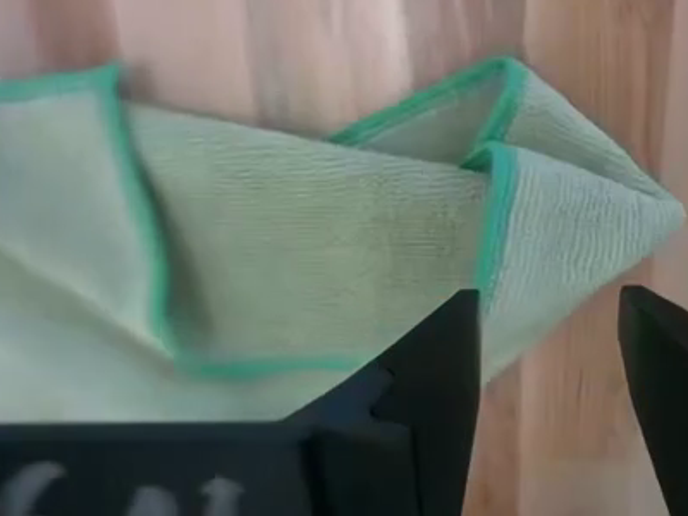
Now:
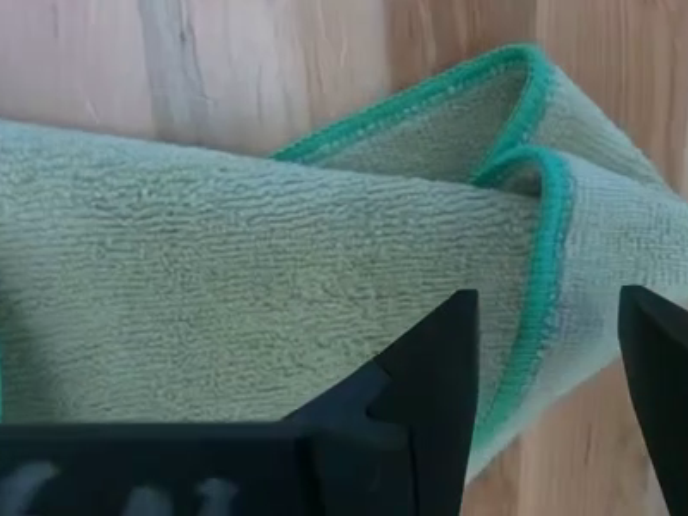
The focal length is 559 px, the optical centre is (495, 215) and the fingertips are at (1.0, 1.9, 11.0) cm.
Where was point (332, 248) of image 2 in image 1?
[357, 207]
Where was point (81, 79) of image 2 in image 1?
[211, 79]
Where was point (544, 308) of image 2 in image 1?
[492, 267]
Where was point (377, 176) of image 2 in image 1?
[390, 156]
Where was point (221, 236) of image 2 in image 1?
[287, 196]
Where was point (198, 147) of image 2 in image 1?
[278, 131]
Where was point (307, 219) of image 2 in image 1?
[340, 185]
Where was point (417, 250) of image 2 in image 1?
[414, 213]
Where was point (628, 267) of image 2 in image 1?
[566, 239]
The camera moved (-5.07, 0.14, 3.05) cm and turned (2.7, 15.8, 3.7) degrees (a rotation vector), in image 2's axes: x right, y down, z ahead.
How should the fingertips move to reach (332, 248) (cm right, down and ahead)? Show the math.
Match in image 1: (357, 207)
Lens distortion: small
With the camera's turn undone = (357, 207) rotated by (-2.7, -15.8, -3.7) degrees = (177, 250)
Disparity in x = 177 - 332 = -155 px
Pixels from centre = 177 - 495 = -318 px
Depth = (focal length * move right - pixels from centre * move ahead) / disparity = (559 * (-5.07) - (-318) * 3.05) / (-155) = (-2834.13 - (-969.9)) / (-155) = -1864.23 / (-155) = 12.0 cm
Right of the camera = (x - centre x) * depth / focal length = (332 - 495) * 12.0 / 559 = -3.5 cm
Down from the camera = (y - centre y) * depth / focal length = (248 - 215) * 12.0 / 559 = 0.7 cm
Offset = (right, down, depth) - fingertips = (-3.5, 0.7, 12.0) - (1.0, 1.9, 11.0) = (-4.5, -1.2, 1.0) cm
Would closing now pinch that exact spot? maybe
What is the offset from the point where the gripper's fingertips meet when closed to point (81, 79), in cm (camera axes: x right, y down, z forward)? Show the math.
Match in image 1: (211, 79)
Lens distortion: small
With the camera's turn undone = (211, 79) rotated by (-2.7, -15.8, -3.7) degrees = (-26, 109)
Disparity in x = -26 - 81 = -107 px
Pixels from centre = -26 - 495 = -521 px
Depth = (focal length * move right - pixels from centre * move ahead) / disparity = (559 * (-5.07) - (-521) * 3.05) / (-107) = (-2834.13 - (-1589.05)) / (-107) = -1245.08 / (-107) = 11.6 cm
Right of the camera = (x - centre x) * depth / focal length = (81 - 495) * 11.6 / 559 = -8.6 cm
Down from the camera = (y - centre y) * depth / focal length = (79 - 215) * 11.6 / 559 = -2.8 cm
Offset = (right, down, depth) - fingertips = (-8.6, -2.8, 11.6) - (1.0, 1.9, 11.0) = (-9.6, -4.7, 0.6) cm
Would closing now pinch that exact spot? no
